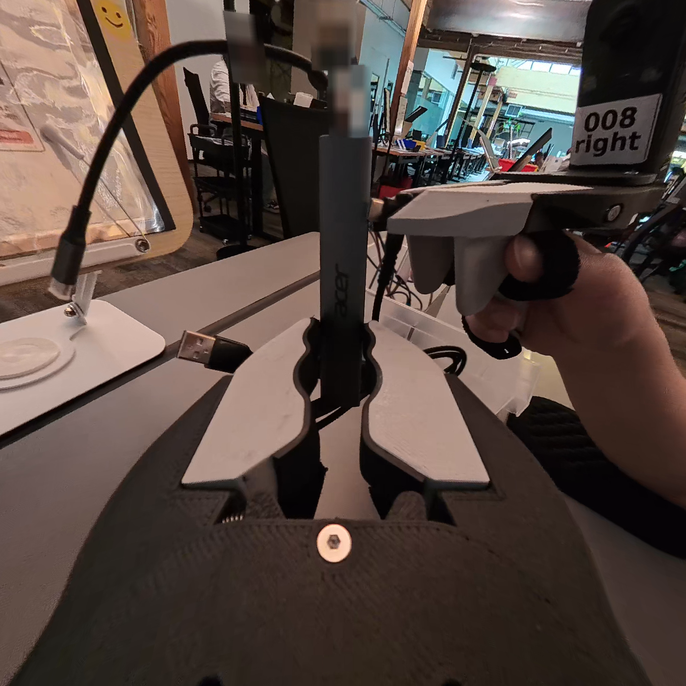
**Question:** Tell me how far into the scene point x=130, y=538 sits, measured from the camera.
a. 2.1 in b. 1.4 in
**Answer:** a. 2.1 in

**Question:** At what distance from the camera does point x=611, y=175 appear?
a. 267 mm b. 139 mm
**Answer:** b. 139 mm

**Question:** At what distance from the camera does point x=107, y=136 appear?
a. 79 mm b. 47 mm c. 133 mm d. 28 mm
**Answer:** c. 133 mm

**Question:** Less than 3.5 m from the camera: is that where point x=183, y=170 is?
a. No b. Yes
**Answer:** b. Yes

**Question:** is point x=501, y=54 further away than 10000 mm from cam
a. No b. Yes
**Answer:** a. No

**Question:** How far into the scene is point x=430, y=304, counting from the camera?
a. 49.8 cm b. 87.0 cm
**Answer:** a. 49.8 cm

